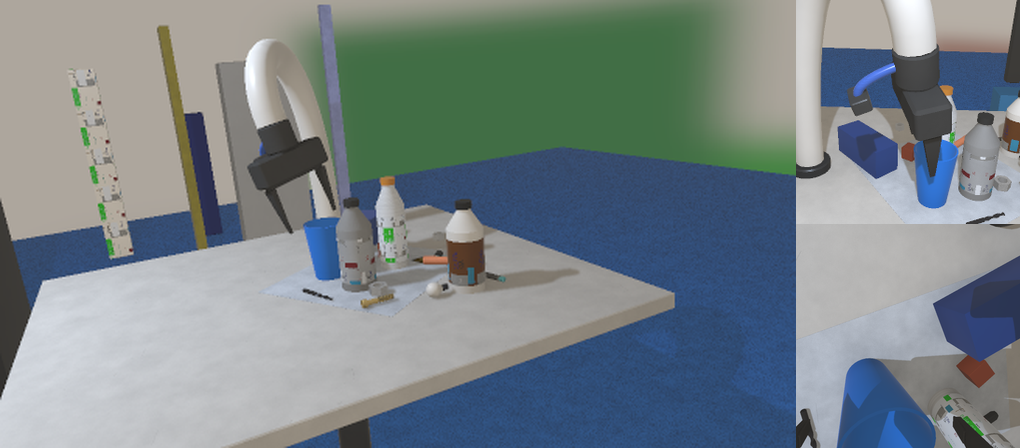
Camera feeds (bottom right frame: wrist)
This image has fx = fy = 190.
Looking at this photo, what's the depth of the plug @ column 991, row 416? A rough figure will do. The depth is 35 cm.
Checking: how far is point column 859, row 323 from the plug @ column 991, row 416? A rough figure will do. The distance is about 28 cm.
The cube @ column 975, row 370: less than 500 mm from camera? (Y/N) Y
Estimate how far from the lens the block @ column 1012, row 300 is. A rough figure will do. That's 21 cm.
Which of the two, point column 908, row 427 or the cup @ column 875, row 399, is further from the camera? Point column 908, row 427 is the more distant one.
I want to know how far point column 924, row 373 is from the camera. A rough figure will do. It's about 28 cm away.
